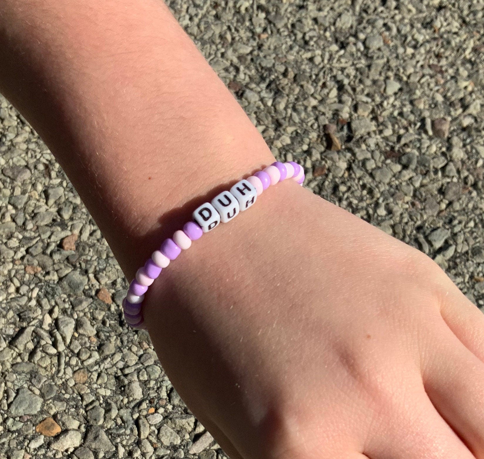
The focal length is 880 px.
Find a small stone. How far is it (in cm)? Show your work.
Location: (98, 440)
Endpoints: (87, 433), (114, 450)
Span in pixels = √((114 - 87)² + (450 - 433)²) = 32 px
Real span ≈ 1.1 cm
Distance = focal length × real span / span in pixels = 880 × 1.1 / 32 = 30.3 cm
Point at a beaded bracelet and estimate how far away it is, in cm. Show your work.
Location: (202, 226)
Endpoints: (122, 301), (292, 161)
Span in pixels = √((292 - 122)² + (301 - 161)²) = 220 px
Real span ≈ 6.1 cm
Distance = focal length × real span / span in pixels = 880 × 6.1 / 220 = 24.4 cm
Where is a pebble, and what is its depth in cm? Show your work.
Location: (25, 403)
Endpoints: (8, 409), (41, 398)
Span in pixels = √((41 - 8)² + (409 - 398)²) = 35 px
Real span ≈ 1.2 cm
Distance = focal length × real span / span in pixels = 880 × 1.2 / 35 = 30.2 cm
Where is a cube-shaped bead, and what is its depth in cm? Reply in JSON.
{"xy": [244, 194], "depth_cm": 24.0}
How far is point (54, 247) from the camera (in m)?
0.347
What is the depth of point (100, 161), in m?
0.250
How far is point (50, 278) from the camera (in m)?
0.338
